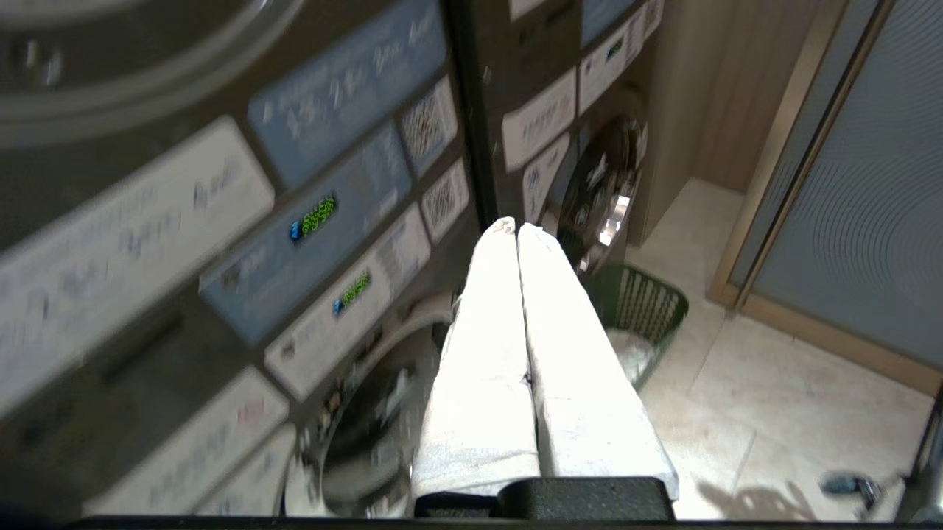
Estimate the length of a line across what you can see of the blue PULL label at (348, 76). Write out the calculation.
True size ≈ 9.8 cm
Edge pixels: (330, 50), (379, 119)
Size in the image = √((379 − 330)² + (119 − 50)²) = 85 px
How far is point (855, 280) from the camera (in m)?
1.264
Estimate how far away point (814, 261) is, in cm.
129.5
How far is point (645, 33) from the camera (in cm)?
113.1
